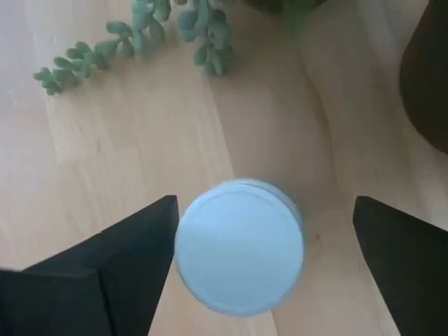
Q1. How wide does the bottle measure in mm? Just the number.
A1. 30

